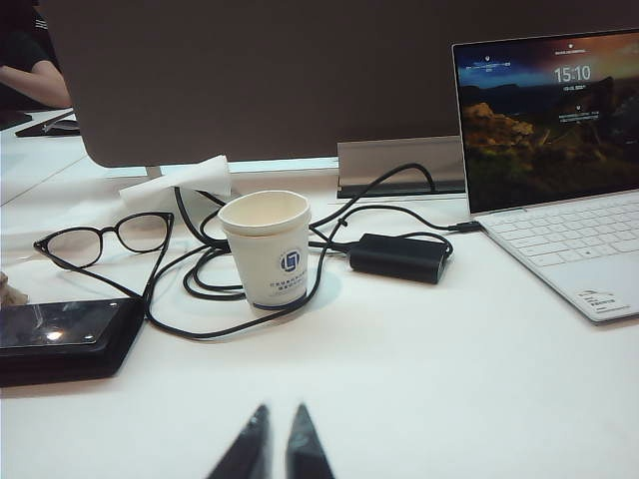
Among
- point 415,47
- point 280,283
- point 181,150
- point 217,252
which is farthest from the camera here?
point 181,150

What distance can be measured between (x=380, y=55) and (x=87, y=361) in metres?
0.550

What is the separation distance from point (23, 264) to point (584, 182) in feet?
2.201

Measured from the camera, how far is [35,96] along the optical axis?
1.416 metres

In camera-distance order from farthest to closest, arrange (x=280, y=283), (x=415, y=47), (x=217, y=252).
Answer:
(x=415, y=47) → (x=217, y=252) → (x=280, y=283)

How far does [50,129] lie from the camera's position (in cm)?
112.2

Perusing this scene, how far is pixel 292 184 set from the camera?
0.705m

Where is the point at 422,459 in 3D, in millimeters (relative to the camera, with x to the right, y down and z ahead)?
(55, 128, 266)

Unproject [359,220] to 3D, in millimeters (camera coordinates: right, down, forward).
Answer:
(40, -26, 569)

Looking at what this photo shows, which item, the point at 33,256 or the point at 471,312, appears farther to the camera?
the point at 33,256

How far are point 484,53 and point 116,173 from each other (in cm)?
63.4

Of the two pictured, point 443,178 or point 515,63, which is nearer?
point 515,63

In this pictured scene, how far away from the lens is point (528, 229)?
49.7cm

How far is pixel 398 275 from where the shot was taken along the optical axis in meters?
0.441

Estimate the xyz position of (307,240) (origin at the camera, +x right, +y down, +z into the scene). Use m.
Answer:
(-0.018, 0.000, 0.380)

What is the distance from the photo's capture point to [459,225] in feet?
1.708

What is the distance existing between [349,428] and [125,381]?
0.570ft

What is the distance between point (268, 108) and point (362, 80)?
15.3 centimetres

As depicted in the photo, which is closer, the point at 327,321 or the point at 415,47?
the point at 327,321

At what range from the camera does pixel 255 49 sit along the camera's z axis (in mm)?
671

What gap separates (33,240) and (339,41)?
49.0 centimetres

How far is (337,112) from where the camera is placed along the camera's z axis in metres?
0.706

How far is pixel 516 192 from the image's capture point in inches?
21.51
